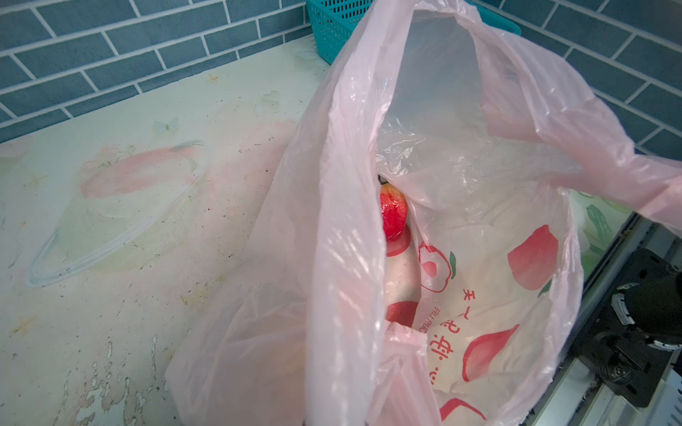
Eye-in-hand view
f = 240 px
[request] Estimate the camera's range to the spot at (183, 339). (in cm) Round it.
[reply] Approximately 27 centimeters
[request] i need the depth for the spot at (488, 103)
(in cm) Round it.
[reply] Approximately 17 centimeters
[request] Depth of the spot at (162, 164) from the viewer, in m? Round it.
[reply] Approximately 0.38 meters
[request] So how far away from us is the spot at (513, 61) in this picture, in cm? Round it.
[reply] Approximately 15 centimeters
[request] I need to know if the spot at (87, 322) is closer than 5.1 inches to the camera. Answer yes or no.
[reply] No
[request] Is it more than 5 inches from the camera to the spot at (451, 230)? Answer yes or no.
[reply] Yes
